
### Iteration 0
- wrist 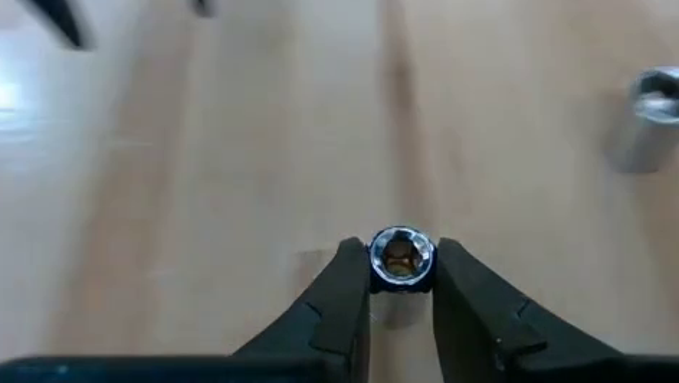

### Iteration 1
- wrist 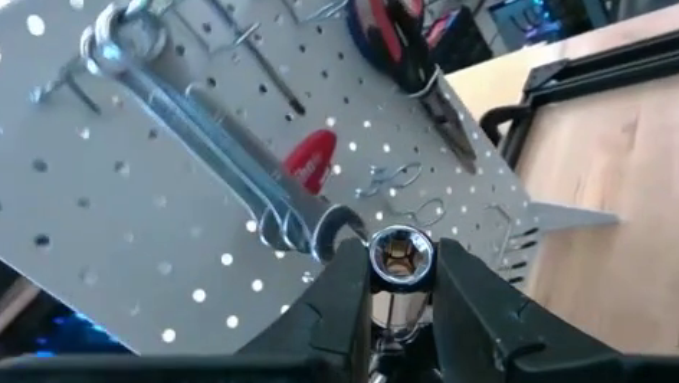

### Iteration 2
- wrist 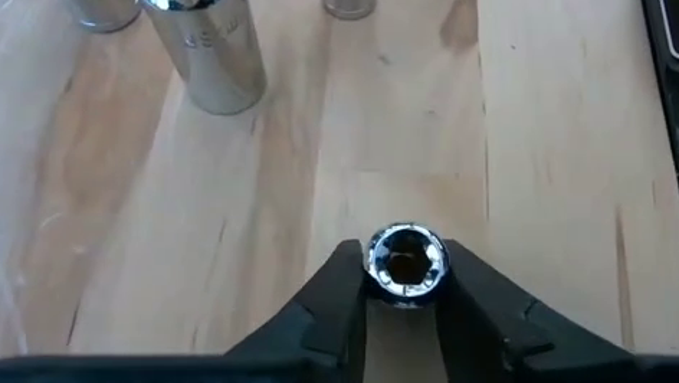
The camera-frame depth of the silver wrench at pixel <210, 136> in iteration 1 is 19.5 centimeters.
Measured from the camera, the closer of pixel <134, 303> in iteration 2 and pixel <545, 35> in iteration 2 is pixel <134, 303> in iteration 2.
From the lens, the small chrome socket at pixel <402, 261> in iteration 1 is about 10.0 centimeters away.
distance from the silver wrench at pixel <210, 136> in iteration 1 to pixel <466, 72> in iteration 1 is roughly 94.2 centimeters
